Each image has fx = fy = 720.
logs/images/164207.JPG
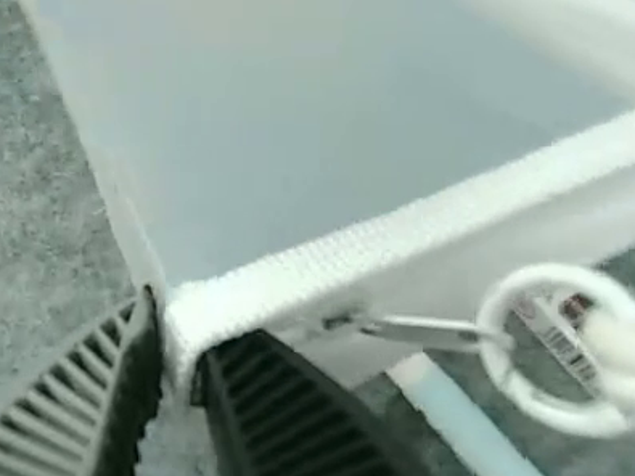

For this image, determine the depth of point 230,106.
Approximately 0.210 meters.

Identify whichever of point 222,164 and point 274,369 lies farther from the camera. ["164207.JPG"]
Point 222,164.

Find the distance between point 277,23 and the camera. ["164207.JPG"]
Approximately 0.230 meters.

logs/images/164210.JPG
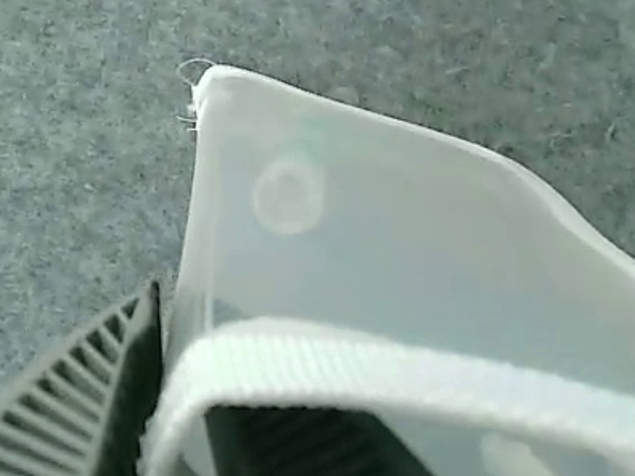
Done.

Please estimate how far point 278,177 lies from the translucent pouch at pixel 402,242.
Approximately 0.051 meters.

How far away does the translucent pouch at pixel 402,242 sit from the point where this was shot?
Approximately 0.269 meters.

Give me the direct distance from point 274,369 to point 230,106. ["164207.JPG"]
Approximately 0.125 meters.

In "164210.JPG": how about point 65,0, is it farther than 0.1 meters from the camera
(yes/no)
Yes.

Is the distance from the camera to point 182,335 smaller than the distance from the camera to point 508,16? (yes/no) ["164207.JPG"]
Yes.

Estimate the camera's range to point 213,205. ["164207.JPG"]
Approximately 0.189 meters.

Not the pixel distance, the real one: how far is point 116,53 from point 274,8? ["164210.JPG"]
Approximately 0.065 meters.

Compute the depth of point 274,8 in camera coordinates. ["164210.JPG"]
Approximately 0.289 meters.

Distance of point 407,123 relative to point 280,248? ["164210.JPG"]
Approximately 0.082 meters.

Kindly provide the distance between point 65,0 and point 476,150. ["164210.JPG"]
Approximately 0.174 meters.

